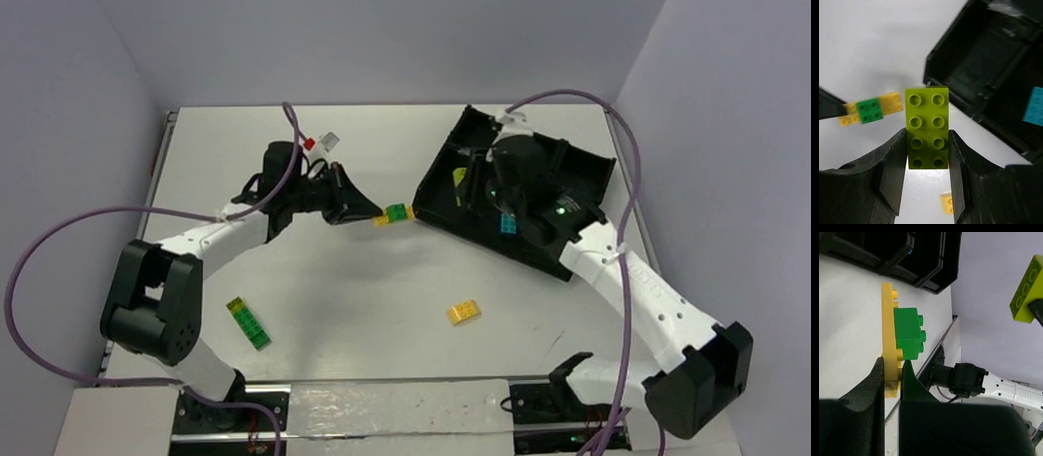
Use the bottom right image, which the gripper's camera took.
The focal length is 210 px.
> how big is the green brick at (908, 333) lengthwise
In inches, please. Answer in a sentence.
Lengthwise, the green brick at (908, 333) comes in at around 1.6 inches.
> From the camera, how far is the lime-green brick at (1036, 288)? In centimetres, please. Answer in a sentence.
The distance between the lens and the lime-green brick at (1036, 288) is 19.4 centimetres.
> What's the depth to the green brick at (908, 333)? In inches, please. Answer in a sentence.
The green brick at (908, 333) has a depth from the camera of 5.9 inches.
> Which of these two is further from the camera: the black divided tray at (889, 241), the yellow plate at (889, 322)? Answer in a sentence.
Of the black divided tray at (889, 241) and the yellow plate at (889, 322), the camera is farther from the black divided tray.
